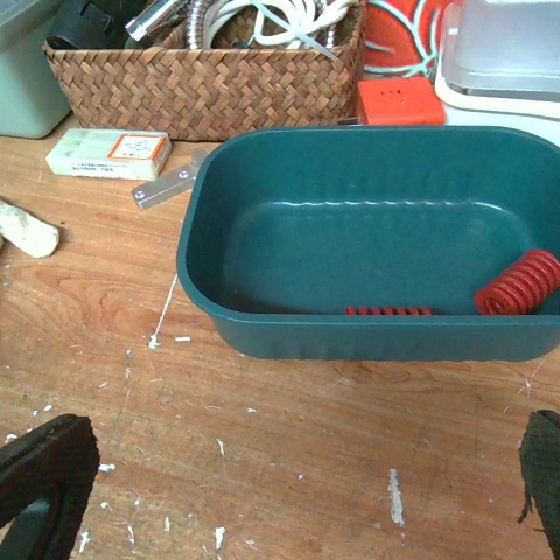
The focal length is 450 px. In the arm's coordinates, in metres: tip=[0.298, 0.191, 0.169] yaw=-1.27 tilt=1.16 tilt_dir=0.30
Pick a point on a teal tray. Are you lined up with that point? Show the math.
Teal tray: pixel (403, 333)
Where the gripper would land if it went straight down: (318, 556)
Offset right in the image ≈ 0.043 m
Offset up in the image ≈ 0.088 m
Image right, in the arm's axes = (cos(yaw), sin(yaw)) = (cos(-1.27), sin(-1.27)) = (0.296, -0.955)
Image up, in the arm's axes = (-sin(yaw), cos(yaw)) = (0.955, 0.296)
Move = offset right * image right + offset up * image up = 0.043 * (0.296, -0.955) + 0.088 * (0.955, 0.296) = (0.097, -0.015) m
Target = tip + move = (0.298, 0.191) + (0.097, -0.015) = (0.395, 0.176) m
Distance to move = sqrt(0.097^2 + (-0.015)^2) = 0.098 m
Lined up (within 0.02 m)? 0.098 >= 0.02, so no
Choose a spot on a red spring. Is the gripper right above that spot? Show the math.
Red spring: pixel (520, 284)
Where the gripper would land if it went straight down: (318, 556)
Offset right in the image ≈ 0.124 m
Offset up in the image ≈ 0.136 m
Image right, in the arm's axes = (cos(yaw), sin(yaw)) = (cos(-1.27), sin(-1.27)) = (0.296, -0.955)
Image up, in the arm's axes = (-sin(yaw), cos(yaw)) = (0.955, 0.296)
Move = offset right * image right + offset up * image up = 0.124 * (0.296, -0.955) + 0.136 * (0.955, 0.296) = (0.167, -0.078) m
Target = tip + move = (0.298, 0.191) + (0.167, -0.078) = (0.465, 0.113) m
Distance to move = sqrt(0.167^2 + (-0.078)^2) = 0.184 m
Lined up (within 0.02 m)? 0.184 >= 0.02, so no
